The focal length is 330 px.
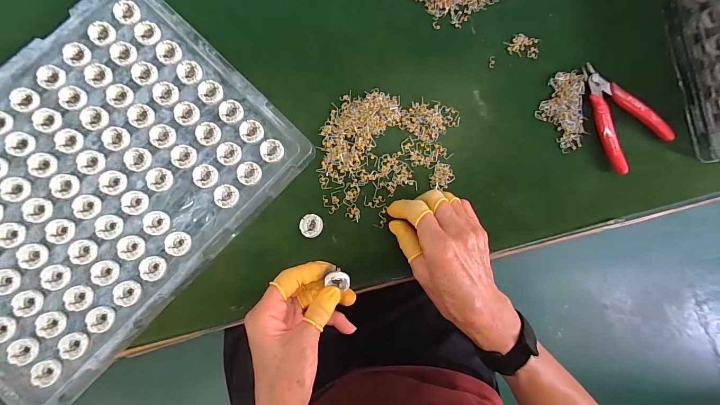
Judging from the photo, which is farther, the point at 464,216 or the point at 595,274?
the point at 595,274

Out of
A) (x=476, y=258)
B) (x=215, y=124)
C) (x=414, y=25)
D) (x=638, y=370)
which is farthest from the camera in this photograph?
(x=638, y=370)

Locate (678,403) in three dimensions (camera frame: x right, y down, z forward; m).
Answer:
(1.013, 0.639, 1.046)

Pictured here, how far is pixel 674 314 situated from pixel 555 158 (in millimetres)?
1177

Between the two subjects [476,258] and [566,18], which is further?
[566,18]

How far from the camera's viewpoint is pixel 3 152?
30.3cm

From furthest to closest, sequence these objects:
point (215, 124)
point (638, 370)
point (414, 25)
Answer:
point (638, 370) > point (414, 25) > point (215, 124)

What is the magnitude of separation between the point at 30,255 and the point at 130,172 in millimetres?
112

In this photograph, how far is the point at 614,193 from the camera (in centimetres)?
36.9

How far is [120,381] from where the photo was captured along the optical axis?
1184 millimetres

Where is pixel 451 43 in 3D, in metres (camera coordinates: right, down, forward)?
(0.101, -0.176, 0.365)

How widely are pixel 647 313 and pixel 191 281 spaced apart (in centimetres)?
135.7

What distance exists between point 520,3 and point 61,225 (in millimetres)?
526

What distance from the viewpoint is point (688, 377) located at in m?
1.06

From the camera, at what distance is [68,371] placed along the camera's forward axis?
0.29 metres

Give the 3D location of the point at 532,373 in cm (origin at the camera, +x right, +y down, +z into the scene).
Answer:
(16.2, 16.1, 30.9)

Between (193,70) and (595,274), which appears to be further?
(595,274)

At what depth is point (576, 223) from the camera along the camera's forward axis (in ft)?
1.19

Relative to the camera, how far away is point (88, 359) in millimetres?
294

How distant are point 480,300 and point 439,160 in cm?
14.6

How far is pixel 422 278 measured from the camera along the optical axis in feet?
0.99

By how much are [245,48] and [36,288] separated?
29.8 centimetres

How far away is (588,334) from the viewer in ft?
3.77
